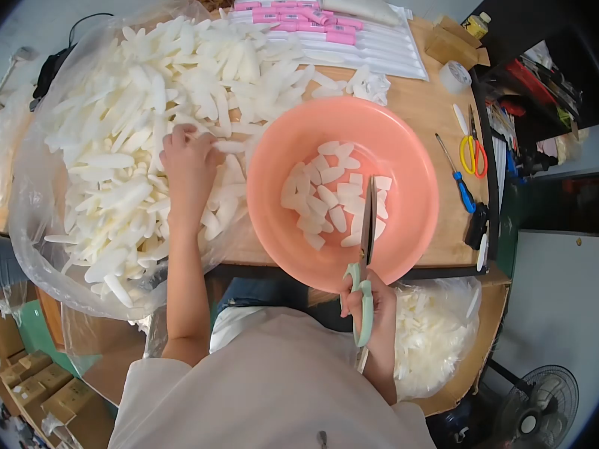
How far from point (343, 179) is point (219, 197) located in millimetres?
223

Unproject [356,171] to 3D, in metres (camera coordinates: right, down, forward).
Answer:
(0.107, -0.101, 0.418)

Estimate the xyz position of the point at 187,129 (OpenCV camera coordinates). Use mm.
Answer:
(-168, -147, 300)

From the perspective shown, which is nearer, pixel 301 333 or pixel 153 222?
pixel 153 222

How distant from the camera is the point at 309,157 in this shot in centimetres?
41.2

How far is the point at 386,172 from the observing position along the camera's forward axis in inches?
16.23

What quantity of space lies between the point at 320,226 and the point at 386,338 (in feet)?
0.717

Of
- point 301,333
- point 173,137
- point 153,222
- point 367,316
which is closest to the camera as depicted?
point 367,316

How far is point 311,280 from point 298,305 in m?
0.160

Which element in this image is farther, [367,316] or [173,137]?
[173,137]

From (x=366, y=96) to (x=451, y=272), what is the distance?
42.3 centimetres

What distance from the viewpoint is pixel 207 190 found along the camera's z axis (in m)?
0.291

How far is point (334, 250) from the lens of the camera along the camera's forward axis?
0.416m

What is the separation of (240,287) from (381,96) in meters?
0.520

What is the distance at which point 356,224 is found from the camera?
0.417 metres

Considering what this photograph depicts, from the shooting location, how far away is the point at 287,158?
383 mm

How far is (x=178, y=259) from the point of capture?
0.930 feet

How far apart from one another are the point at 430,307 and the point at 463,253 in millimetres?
448

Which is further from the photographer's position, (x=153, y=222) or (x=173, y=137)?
(x=153, y=222)

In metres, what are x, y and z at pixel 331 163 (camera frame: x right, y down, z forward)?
(0.060, -0.114, 0.419)

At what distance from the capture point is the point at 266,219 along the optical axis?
34.3 centimetres

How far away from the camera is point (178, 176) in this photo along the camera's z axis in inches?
10.59

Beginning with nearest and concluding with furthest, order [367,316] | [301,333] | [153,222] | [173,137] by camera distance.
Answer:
1. [367,316]
2. [173,137]
3. [153,222]
4. [301,333]
